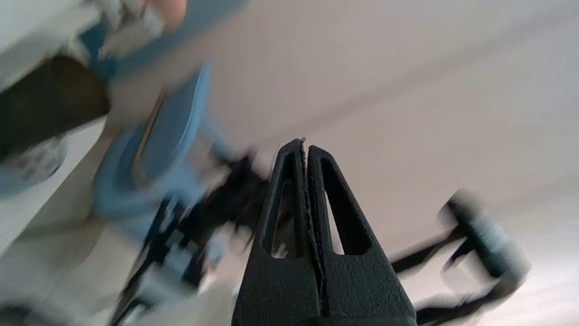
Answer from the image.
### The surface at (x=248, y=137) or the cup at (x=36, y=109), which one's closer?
The cup at (x=36, y=109) is nearer the lens.

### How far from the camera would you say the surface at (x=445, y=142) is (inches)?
Maybe 59.2 in.

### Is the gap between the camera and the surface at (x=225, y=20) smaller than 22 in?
No

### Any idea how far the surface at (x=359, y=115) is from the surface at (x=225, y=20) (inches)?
Roughly 24.8 in.

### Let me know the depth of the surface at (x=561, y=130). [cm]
The camera is 147.1 cm from the surface at (x=561, y=130).

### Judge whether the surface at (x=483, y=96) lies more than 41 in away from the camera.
Yes

